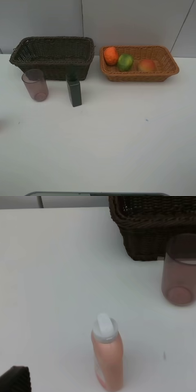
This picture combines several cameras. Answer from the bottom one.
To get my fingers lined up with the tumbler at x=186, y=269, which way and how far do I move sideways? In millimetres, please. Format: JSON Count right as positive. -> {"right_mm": 96}
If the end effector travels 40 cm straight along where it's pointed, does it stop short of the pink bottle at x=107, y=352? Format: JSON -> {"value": false}
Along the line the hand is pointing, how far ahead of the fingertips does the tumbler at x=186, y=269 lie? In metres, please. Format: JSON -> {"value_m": 0.286}
